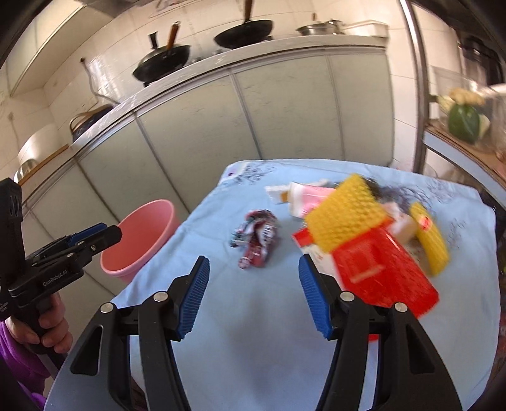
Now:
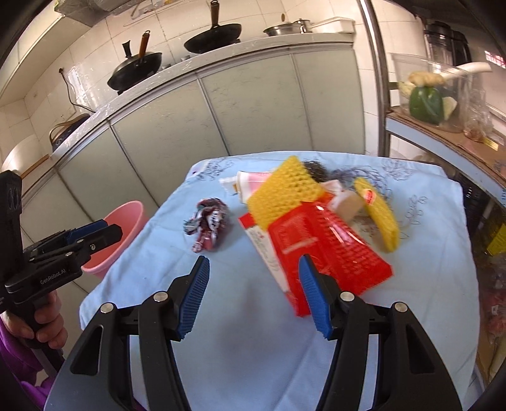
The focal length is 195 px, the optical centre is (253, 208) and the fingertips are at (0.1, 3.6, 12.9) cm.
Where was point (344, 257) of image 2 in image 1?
[404, 285]
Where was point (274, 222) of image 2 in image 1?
[339, 246]
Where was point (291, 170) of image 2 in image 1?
[354, 189]
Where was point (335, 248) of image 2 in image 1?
[398, 276]
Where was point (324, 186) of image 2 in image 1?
[385, 209]
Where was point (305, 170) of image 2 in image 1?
[369, 191]
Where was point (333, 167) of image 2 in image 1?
[382, 184]
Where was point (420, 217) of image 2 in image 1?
[459, 241]
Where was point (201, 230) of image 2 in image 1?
[249, 244]
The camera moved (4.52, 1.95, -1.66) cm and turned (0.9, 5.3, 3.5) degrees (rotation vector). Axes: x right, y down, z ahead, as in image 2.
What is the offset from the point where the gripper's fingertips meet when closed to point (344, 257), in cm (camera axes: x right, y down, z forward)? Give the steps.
Same point in image 1: (404, 285)
Lens distortion: too large to triangulate
Depth ≈ 14.3 cm
Right of the camera ≈ 7.4 cm
Down from the camera ≈ 4.0 cm
From the fingertips = (right, down, depth) − fingertips = (7.4, 4.0, 14.3) − (0.1, 3.6, 12.9) = (7.3, 0.4, 1.4) cm
Between the fingers? no
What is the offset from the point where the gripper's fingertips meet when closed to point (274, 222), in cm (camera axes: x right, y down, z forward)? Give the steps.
Same point in image 1: (339, 246)
Lens distortion: too large to triangulate
Depth ≈ 18.3 cm
Right of the camera = (x − centre x) × depth / focal length = (274 − 253) × 18.3 / 195 = 2.0 cm
Down from the camera = (y − centre y) × depth / focal length = (222 − 208) × 18.3 / 195 = 1.3 cm
From the fingertips = (right, down, depth) − fingertips = (2.0, 1.3, 18.3) − (0.1, 3.6, 12.9) = (1.9, -2.3, 5.4) cm
Between the fingers? no
